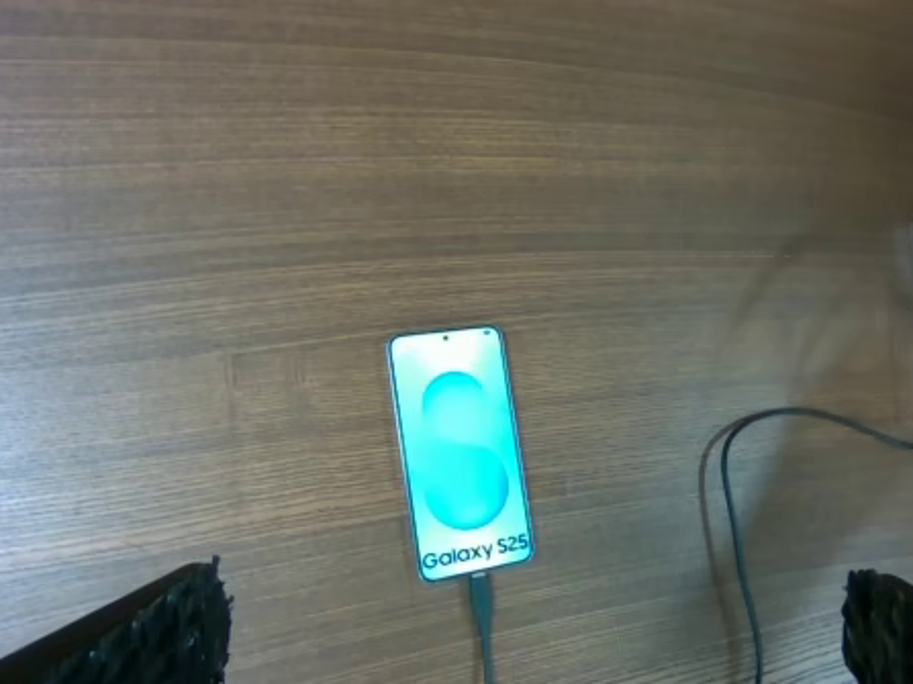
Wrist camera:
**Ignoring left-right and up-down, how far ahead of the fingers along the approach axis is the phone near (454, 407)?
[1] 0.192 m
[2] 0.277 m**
2

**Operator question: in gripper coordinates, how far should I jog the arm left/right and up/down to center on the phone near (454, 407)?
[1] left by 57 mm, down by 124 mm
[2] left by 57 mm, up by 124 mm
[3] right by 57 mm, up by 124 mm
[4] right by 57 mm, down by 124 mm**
1

